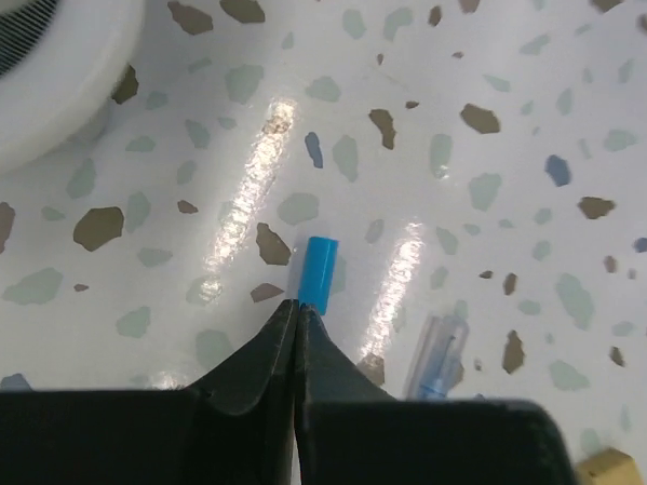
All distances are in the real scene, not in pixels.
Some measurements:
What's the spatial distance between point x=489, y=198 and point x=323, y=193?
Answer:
7.8 cm
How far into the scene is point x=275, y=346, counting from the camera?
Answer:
10.0 cm
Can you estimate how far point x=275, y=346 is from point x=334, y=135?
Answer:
11.4 cm
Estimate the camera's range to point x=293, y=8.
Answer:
18.8 cm
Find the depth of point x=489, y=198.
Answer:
19.6 cm
